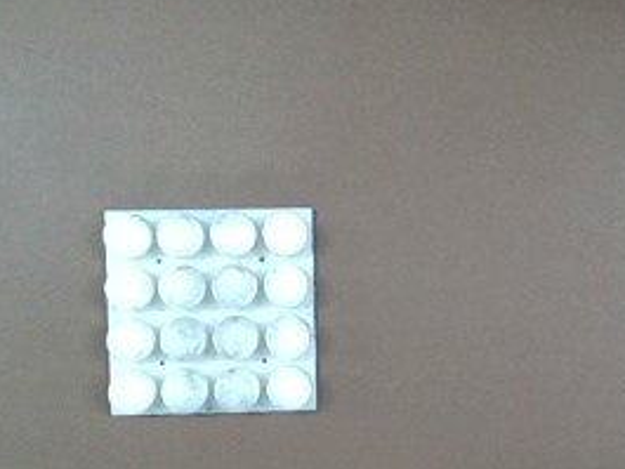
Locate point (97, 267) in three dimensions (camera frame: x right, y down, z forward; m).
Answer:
(-0.132, 0.022, 0.584)

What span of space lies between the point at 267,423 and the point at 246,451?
0.073ft

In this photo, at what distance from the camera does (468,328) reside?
0.575 meters

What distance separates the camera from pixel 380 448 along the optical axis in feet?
1.880

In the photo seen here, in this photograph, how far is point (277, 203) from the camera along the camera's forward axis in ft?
1.912

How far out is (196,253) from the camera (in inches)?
22.86

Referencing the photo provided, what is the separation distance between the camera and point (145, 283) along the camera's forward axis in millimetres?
579

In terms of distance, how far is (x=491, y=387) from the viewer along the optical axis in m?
0.573

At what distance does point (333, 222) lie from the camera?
0.581 metres

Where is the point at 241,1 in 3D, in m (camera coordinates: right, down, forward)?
(-0.043, -0.145, 0.590)

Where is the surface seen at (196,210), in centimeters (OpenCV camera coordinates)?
(-7.1, -1.4, 58.2)

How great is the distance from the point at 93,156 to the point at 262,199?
0.108 m

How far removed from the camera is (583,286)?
1.885 ft

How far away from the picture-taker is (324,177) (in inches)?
22.94

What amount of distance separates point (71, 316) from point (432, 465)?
24.6 centimetres

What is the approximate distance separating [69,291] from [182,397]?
0.317 feet
